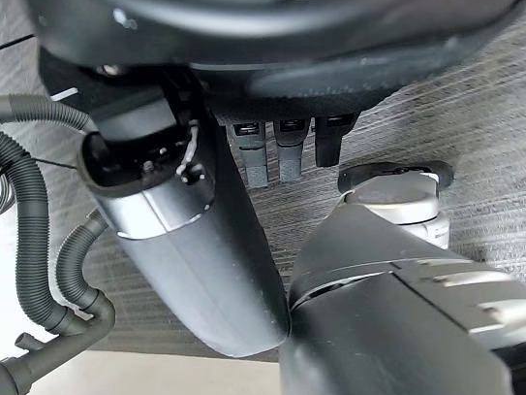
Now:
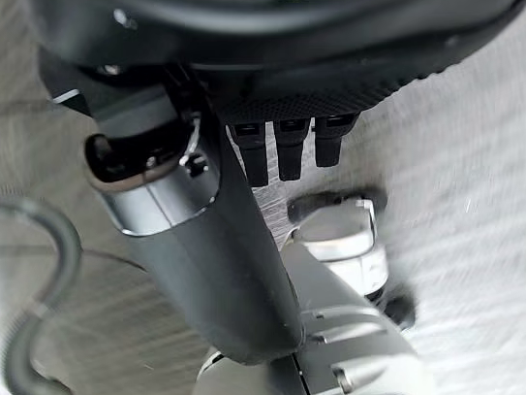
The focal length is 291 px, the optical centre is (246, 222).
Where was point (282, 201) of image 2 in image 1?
hidden
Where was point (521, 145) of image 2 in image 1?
out of view
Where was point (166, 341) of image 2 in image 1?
hidden
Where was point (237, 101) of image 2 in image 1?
on the gripper
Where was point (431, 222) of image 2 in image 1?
[499, 196]
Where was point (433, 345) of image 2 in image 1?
hidden
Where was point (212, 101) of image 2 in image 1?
on the gripper
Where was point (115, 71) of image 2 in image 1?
on the gripper
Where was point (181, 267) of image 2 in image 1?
moved
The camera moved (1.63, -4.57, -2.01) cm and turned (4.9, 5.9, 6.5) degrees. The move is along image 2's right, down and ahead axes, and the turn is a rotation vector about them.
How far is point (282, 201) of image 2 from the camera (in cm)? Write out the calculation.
Match in image 1: hidden, so can't triangulate
Depth by eye ≈ 63.2 cm
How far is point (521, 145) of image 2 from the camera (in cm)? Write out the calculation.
Match in image 1: out of view, so can't triangulate
Depth by eye ≈ 48.6 cm
